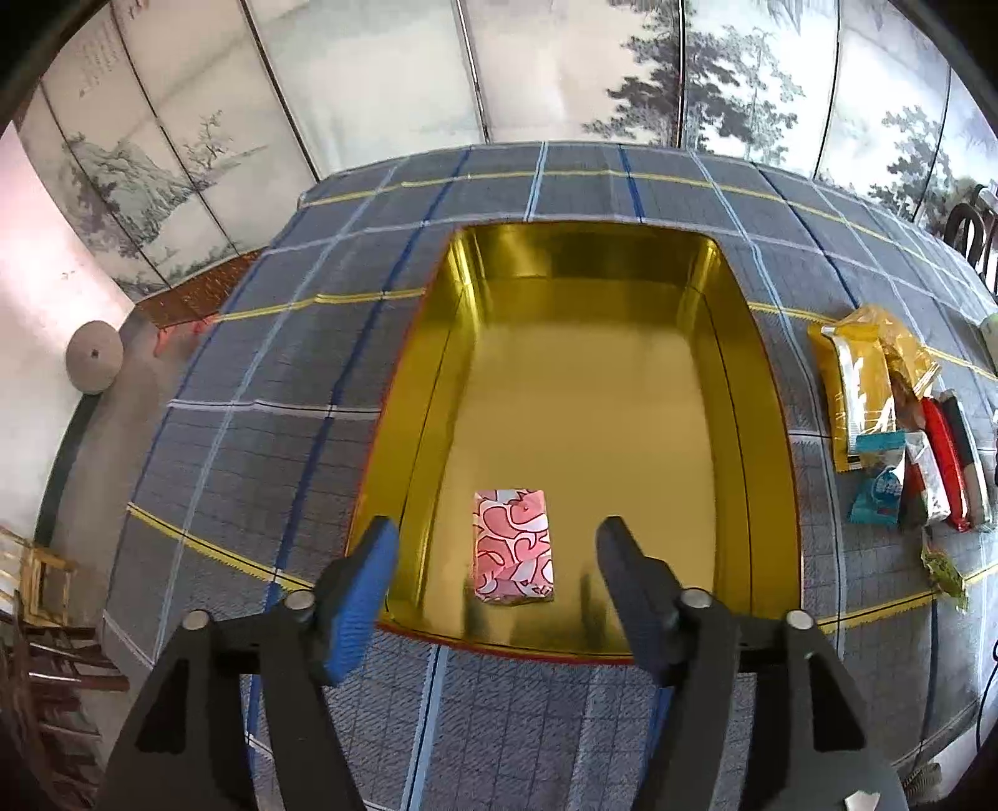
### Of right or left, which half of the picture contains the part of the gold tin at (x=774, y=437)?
right

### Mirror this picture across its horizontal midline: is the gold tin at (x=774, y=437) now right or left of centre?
right

